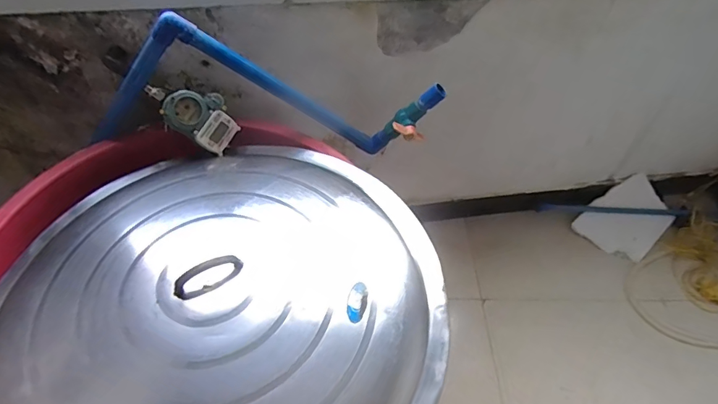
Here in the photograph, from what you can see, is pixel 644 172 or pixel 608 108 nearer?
pixel 608 108

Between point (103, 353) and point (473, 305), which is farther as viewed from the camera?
point (473, 305)

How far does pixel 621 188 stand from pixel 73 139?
1673 mm

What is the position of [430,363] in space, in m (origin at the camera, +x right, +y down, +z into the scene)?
(0.109, 0.247, 0.681)

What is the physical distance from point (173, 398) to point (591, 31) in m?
1.17

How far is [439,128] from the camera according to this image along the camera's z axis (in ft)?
3.95

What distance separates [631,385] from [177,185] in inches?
51.68

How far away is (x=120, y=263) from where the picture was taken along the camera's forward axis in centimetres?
72.6

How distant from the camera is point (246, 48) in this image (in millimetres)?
943

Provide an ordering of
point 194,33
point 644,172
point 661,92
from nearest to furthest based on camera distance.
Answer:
point 194,33, point 661,92, point 644,172

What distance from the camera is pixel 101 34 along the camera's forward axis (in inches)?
34.24

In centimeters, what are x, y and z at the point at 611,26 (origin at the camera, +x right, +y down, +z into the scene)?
(61.3, -42.5, 108.1)

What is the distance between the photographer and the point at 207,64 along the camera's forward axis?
965 mm

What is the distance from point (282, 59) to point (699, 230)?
4.917ft

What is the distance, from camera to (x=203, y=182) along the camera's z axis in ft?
2.84

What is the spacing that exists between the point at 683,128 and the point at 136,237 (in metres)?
1.57

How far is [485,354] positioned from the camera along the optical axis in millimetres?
1304

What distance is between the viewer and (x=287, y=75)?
100.8 cm

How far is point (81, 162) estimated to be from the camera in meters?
0.93

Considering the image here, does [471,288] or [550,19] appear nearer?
[550,19]

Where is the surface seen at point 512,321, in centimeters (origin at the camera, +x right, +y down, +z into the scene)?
(47.6, 37.1, 138.1)

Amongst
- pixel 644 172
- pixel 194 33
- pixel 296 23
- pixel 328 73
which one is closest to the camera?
pixel 194 33

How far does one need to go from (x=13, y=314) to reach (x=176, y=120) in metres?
0.44
